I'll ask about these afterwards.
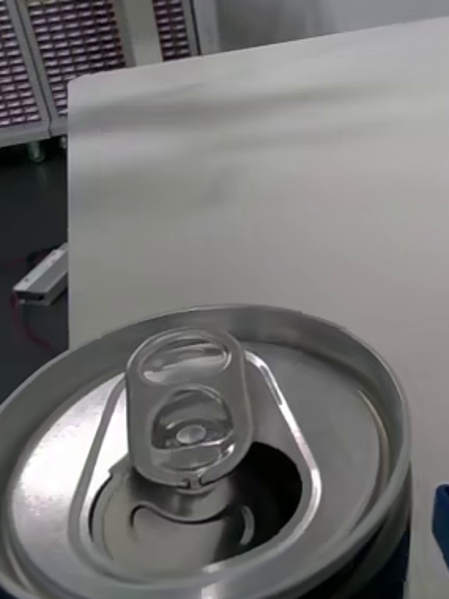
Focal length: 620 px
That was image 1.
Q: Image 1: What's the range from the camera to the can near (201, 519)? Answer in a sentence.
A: It's about 6.8cm away.
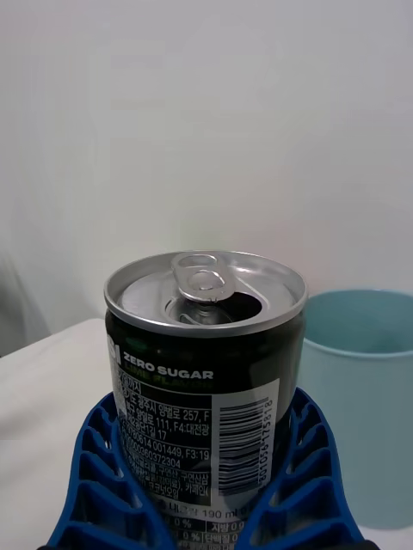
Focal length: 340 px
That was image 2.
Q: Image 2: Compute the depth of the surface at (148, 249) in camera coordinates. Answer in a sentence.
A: It's roughly 76.3cm from the lens.
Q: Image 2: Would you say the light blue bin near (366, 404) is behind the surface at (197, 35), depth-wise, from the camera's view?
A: No
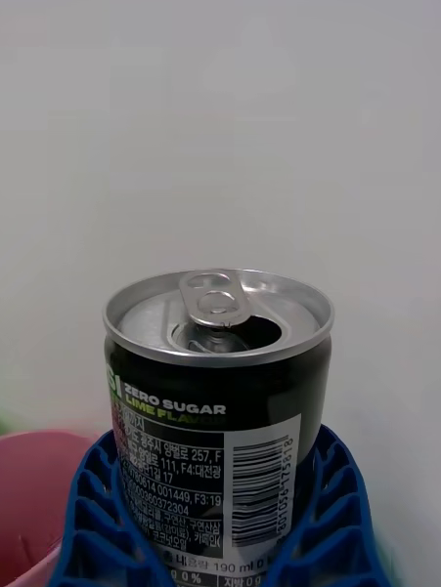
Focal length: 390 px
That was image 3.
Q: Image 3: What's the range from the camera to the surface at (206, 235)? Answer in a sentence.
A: Its depth is about 24.0cm.
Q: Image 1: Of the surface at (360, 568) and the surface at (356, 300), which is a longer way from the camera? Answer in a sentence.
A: It would be the surface at (356, 300).
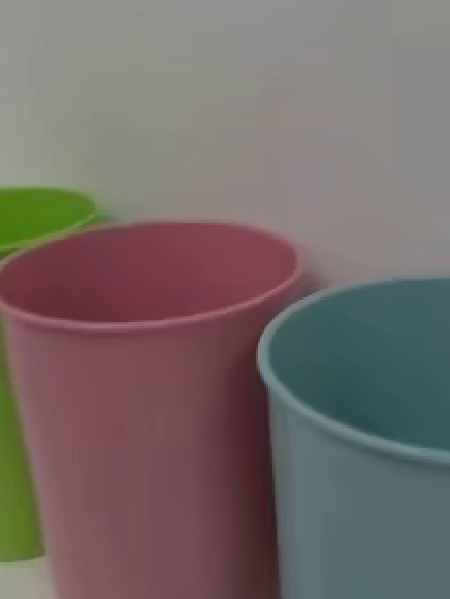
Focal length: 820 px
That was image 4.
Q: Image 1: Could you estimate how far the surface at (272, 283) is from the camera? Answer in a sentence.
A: I'd say 31.0cm.
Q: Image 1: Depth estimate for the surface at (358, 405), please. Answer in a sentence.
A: I'd estimate 7.6cm.
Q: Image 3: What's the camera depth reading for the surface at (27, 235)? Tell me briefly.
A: 29.7cm or so.
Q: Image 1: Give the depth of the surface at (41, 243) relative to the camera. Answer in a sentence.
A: I'd say 256.7cm.
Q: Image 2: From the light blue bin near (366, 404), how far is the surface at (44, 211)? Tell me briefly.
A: Roughly 107.8cm.
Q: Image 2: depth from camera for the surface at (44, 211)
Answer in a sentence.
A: It's roughly 109.3cm from the lens.
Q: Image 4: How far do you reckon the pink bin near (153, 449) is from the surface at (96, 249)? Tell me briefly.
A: approx 15.8cm
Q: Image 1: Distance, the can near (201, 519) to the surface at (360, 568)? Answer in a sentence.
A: My estimate is 1.8cm.
